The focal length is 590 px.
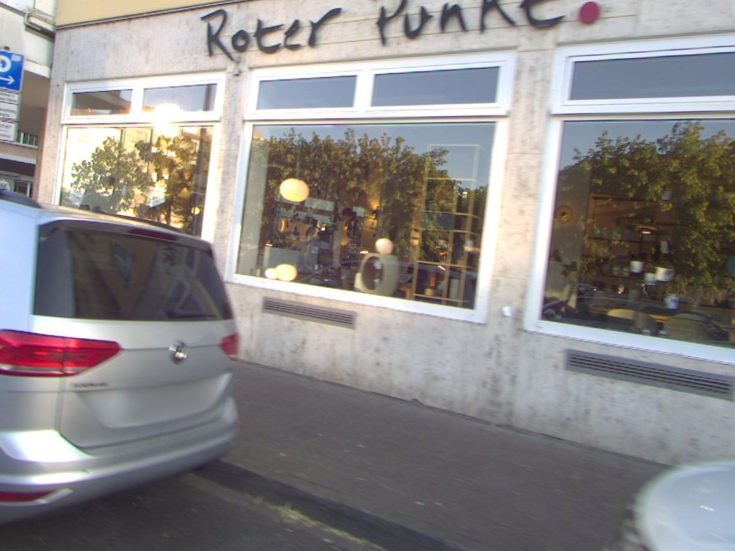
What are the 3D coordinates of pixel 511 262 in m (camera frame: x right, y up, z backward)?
(1.37, 0.11, -5.79)

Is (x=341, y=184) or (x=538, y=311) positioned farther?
(x=341, y=184)

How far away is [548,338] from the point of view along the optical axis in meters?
5.63

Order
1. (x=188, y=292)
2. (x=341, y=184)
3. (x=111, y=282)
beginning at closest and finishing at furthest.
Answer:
1. (x=111, y=282)
2. (x=188, y=292)
3. (x=341, y=184)

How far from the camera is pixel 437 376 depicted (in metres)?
6.02

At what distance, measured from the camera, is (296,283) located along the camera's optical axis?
722cm

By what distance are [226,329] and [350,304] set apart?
3.20m

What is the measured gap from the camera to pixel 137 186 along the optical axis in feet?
33.7

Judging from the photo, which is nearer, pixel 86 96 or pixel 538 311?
pixel 538 311

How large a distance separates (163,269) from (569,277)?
29.2 ft

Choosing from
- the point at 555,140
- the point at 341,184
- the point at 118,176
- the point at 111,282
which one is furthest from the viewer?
the point at 341,184

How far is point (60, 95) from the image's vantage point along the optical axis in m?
8.77

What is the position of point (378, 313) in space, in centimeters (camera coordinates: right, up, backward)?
(11, -39, -635)

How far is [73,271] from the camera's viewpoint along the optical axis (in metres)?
2.48

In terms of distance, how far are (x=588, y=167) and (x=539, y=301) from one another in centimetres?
581

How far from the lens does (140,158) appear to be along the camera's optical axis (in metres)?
10.3

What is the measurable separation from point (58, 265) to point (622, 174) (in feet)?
44.5

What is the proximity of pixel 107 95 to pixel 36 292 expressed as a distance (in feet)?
27.3

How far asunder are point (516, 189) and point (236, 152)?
3446 mm

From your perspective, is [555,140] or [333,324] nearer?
[555,140]

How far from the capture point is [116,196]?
9.86 m

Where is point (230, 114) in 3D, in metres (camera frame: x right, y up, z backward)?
(-1.74, 1.96, -7.27)

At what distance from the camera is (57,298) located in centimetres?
241
